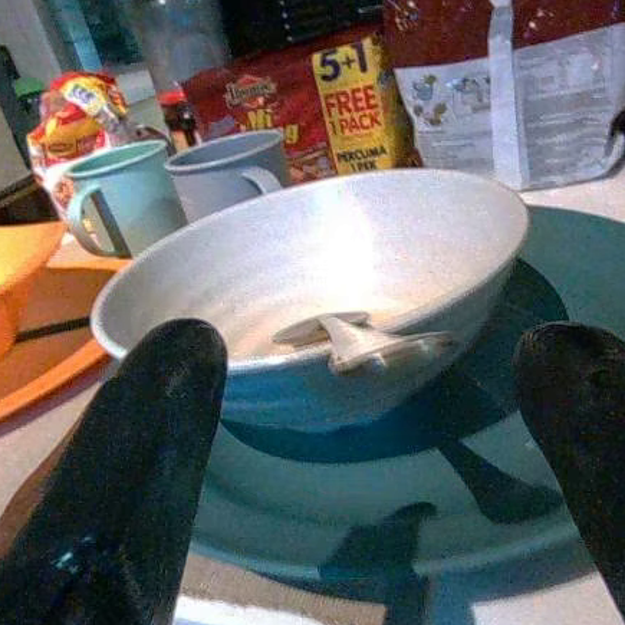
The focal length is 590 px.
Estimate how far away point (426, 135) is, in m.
0.406
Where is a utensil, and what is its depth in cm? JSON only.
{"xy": [232, 170], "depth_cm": 34.6}
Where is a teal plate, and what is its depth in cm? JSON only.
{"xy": [438, 487], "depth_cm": 16.6}
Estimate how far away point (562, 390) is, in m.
0.086
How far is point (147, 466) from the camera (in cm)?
6.5
